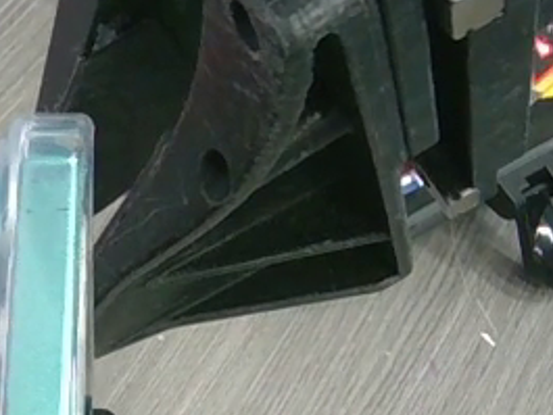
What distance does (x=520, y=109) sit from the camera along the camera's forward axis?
0.165m

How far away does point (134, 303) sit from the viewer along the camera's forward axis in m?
0.187

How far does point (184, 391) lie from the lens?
0.415 m

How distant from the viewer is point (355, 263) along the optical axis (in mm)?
197

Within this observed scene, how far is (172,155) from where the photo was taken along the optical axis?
0.157 metres

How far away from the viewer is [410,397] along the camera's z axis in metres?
0.451

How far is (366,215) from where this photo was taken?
18.1 cm

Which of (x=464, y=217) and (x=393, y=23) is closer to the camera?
(x=393, y=23)

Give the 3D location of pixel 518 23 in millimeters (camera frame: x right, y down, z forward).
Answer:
(31, -24, 138)

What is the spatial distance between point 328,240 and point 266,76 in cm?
6.6

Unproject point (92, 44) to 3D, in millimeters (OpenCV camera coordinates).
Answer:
(-35, -31, 175)

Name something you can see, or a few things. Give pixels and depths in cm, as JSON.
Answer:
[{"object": "phone", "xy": [32, 338], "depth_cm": 9.9}]

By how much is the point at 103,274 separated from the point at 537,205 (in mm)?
341

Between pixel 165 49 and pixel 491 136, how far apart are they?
63 millimetres

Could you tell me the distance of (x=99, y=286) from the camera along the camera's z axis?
179 mm

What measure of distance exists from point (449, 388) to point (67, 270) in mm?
379
